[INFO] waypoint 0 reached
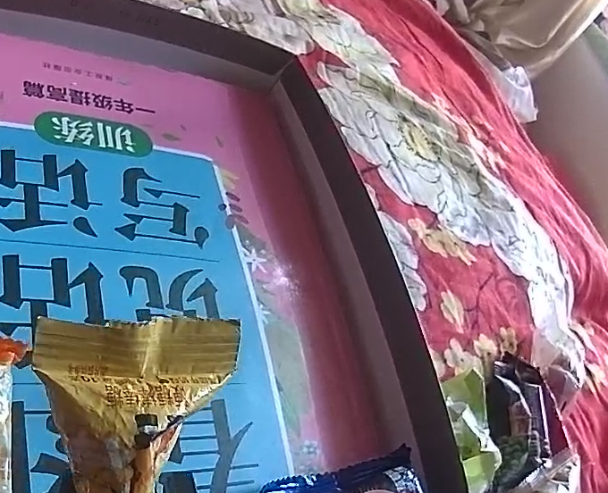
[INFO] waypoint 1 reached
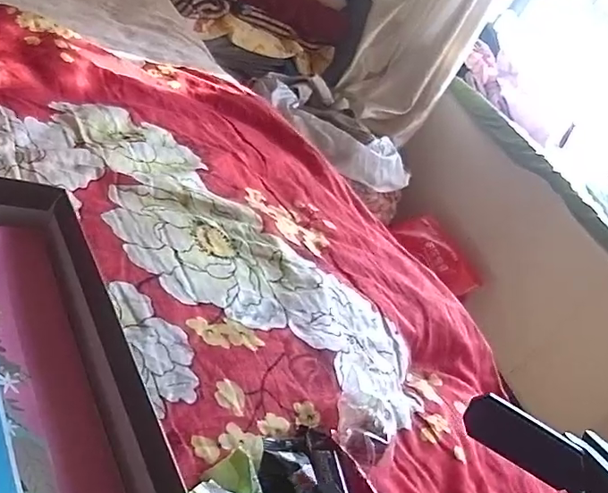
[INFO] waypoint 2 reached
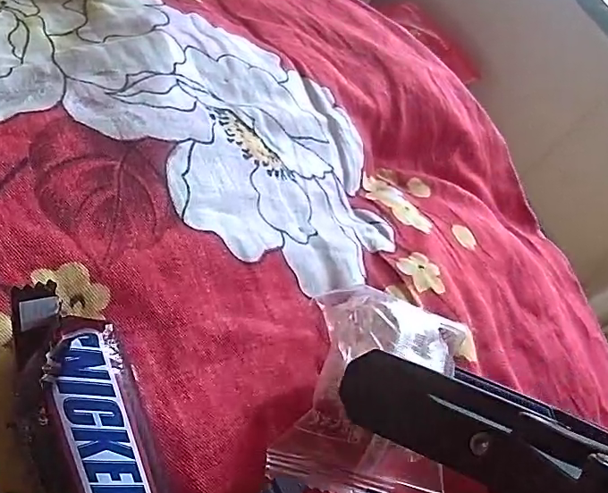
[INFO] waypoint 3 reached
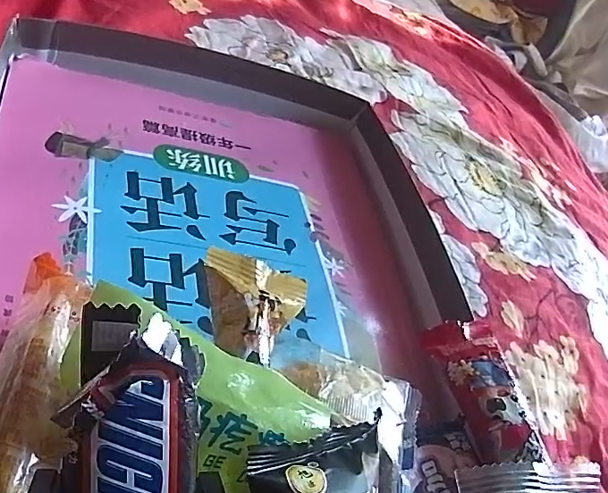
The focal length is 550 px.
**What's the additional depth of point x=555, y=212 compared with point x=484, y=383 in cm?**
23.5 centimeters

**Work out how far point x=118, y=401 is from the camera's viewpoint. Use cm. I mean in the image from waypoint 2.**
11.6 centimeters

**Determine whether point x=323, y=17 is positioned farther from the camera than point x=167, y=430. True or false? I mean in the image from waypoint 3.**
True

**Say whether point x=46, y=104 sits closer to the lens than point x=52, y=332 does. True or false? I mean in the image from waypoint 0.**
False

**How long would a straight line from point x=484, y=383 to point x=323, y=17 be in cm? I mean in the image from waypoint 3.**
45.7 centimeters

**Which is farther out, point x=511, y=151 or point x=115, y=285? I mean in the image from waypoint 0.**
Point x=511, y=151

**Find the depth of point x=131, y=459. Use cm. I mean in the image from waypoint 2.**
11.3 centimeters

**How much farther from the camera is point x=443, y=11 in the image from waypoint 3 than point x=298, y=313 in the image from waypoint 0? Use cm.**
141.4 centimeters

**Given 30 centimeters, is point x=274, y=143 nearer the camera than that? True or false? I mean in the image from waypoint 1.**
False

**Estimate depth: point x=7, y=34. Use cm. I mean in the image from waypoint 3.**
23.8 centimeters

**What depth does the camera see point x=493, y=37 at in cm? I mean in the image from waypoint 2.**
146.2 centimeters

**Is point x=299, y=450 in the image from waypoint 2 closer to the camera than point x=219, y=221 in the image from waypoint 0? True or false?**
True

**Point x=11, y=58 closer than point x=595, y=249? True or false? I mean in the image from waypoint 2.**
True

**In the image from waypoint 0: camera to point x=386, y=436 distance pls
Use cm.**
21.9 centimeters

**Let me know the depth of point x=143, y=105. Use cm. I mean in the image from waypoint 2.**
18.5 centimeters

